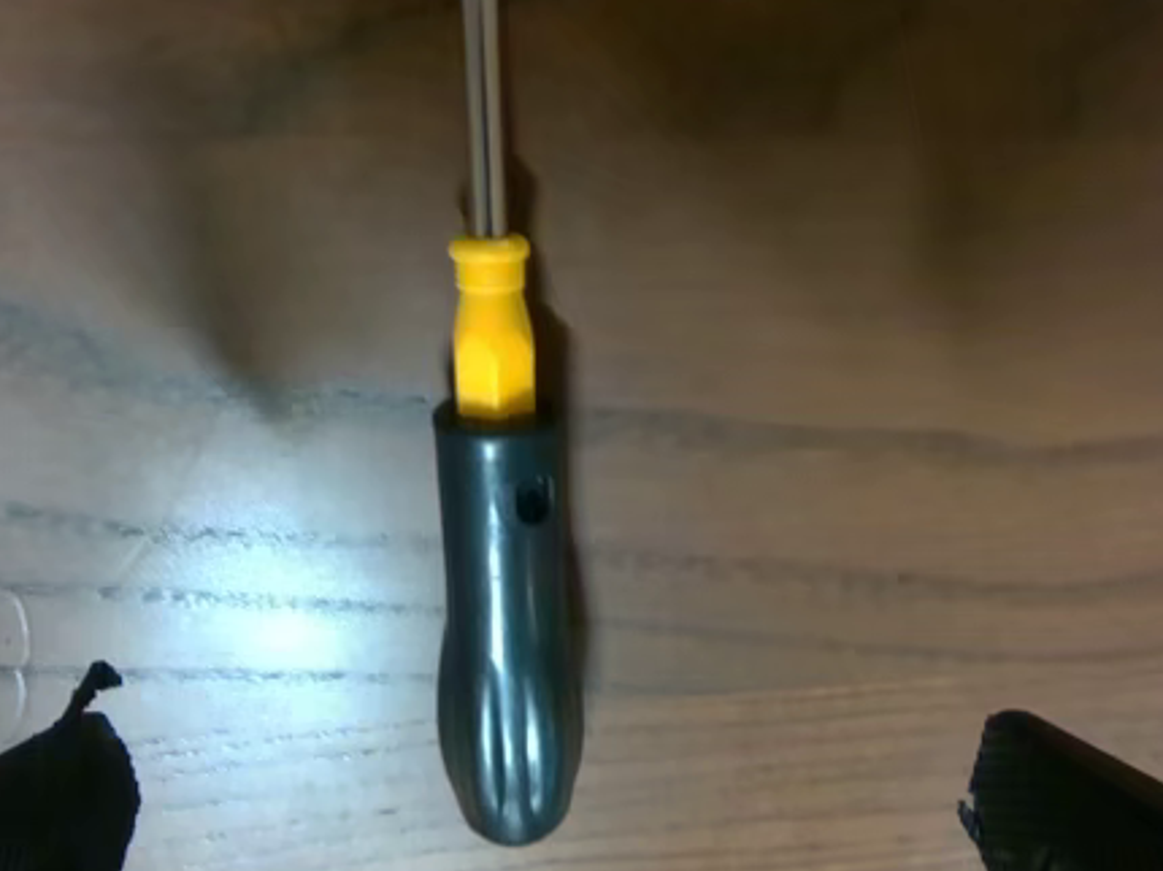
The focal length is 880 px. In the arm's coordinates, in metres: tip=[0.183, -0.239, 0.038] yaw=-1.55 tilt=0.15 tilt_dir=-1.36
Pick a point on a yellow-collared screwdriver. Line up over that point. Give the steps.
Yellow-collared screwdriver: at (507, 672)
Spot straight below the gripper: (508, 613)
Gap right in the image ≈ 0.000 m
Gap up in the image ≈ -0.010 m
Image right, in the arm's axes = (cos(yaw), sin(yaw)) = (cos(-1.55), sin(-1.55)) = (0.021, -1.000)
Image up, in the arm's axes = (-sin(yaw), cos(yaw)) = (1.000, 0.021)
Move = gap right · image right + gap up · image up = 0.000 · (0.021, -1.000) + (-0.010) · (1.000, 0.021) = (-0.010, 0.000) m
New position = tip + move = (0.183, -0.239) + (-0.010, 0.000) = (0.173, -0.239) m
Distance to move = √((-0.010)² + 0.000²) = 0.010 m
Lined up before moving (within 0.02 m)? 0.010 < 0.02, so yes
